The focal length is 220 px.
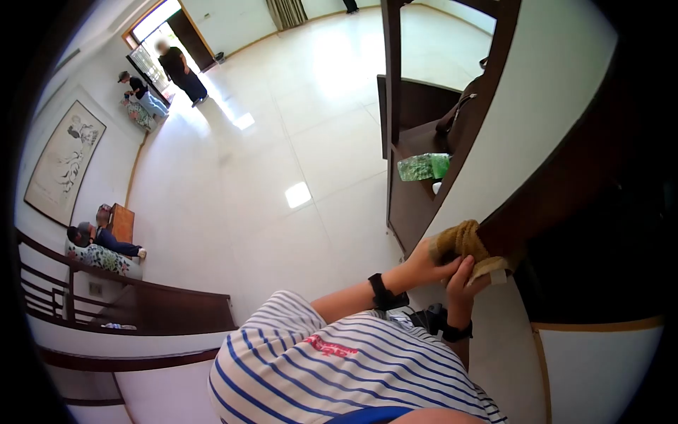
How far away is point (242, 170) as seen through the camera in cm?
187.0

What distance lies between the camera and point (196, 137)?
2626mm

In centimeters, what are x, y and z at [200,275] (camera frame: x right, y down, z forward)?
(-126.9, 41.8, 156.1)

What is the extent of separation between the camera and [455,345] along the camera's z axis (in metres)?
0.33

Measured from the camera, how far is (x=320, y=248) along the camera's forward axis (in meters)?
1.53

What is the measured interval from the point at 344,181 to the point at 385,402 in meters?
1.51

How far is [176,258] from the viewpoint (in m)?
1.66

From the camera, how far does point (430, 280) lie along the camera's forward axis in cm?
33.2

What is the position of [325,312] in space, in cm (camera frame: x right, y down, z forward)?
(-3.5, 14.7, 35.7)

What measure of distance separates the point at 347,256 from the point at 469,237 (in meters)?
1.22

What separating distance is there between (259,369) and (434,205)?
1.837ft

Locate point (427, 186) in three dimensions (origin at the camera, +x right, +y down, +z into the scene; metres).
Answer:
(0.232, -0.115, 0.579)

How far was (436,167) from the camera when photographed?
0.57 meters

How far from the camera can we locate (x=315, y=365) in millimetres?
177

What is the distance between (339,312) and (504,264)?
10.74 inches

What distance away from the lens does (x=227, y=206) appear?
1.77 m

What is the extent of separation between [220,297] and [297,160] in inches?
50.78
